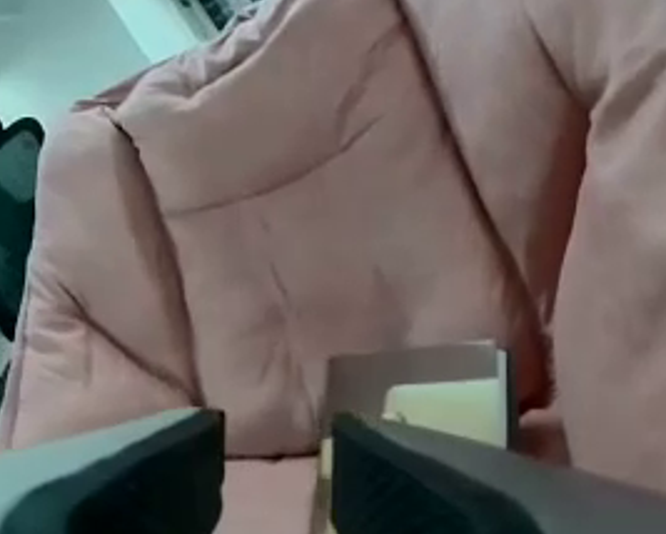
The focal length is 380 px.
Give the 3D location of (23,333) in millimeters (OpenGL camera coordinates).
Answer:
(-342, -83, -336)

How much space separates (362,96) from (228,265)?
23.1cm

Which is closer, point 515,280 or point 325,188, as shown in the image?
point 515,280

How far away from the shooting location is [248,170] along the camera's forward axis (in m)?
0.38

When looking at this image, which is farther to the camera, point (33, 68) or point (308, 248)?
point (33, 68)

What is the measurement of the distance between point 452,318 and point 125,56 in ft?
12.96

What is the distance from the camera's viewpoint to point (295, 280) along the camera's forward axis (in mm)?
390

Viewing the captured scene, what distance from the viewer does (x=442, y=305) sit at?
1.091 ft

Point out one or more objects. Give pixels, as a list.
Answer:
- book [442,395]

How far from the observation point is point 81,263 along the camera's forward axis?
370 mm

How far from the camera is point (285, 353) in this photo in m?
0.39

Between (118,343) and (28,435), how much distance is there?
0.451ft

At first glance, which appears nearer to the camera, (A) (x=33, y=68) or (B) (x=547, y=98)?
(B) (x=547, y=98)

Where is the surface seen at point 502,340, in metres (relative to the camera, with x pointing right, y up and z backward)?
(0.144, -0.063, -0.312)

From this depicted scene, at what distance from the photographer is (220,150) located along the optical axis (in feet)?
1.24

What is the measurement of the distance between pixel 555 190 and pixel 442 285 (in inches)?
4.92

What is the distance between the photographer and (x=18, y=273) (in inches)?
38.21

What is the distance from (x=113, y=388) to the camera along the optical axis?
34.6 cm
